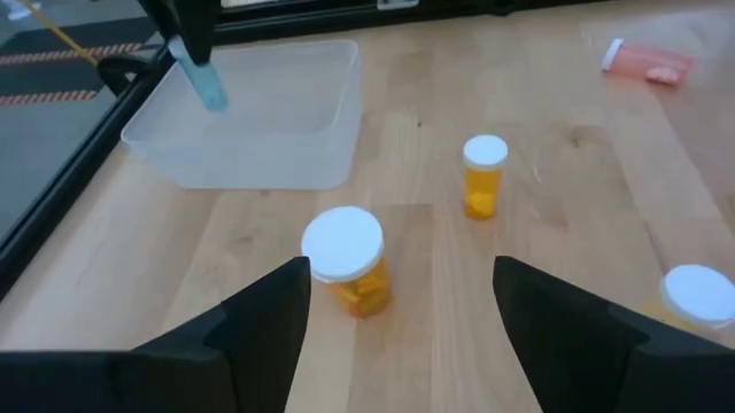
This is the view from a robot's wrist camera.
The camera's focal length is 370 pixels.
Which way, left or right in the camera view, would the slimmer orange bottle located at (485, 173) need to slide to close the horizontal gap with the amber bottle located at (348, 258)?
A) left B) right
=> A
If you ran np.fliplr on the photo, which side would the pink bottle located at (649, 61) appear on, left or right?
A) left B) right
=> A
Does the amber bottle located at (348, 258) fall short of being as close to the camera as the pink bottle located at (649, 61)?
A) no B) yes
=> A
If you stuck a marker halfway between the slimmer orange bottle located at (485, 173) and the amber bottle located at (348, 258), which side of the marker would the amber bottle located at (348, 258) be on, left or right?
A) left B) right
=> A
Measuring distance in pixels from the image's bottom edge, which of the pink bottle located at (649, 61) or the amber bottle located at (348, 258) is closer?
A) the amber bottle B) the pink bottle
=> A
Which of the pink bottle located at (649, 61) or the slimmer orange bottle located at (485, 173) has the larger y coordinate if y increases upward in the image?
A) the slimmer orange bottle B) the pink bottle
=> B
